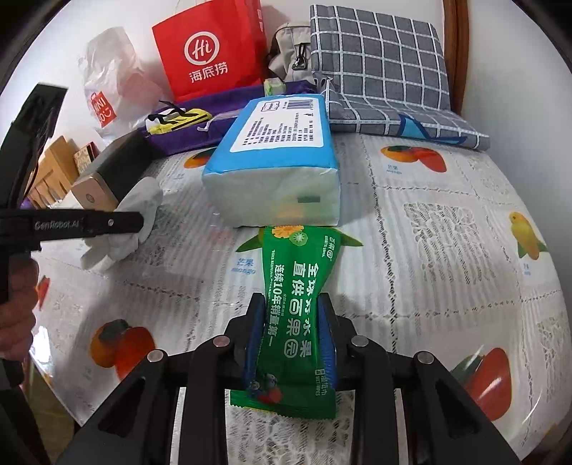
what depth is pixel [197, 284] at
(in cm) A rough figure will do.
The depth is 14 cm.

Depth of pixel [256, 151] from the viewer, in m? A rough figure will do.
Maybe 0.13 m.

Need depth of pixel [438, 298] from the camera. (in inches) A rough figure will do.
Close to 5 in.

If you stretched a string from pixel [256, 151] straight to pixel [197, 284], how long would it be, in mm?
About 100 mm apart.

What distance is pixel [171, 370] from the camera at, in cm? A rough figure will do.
Around 6 cm.

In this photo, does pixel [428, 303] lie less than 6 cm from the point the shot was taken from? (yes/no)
no

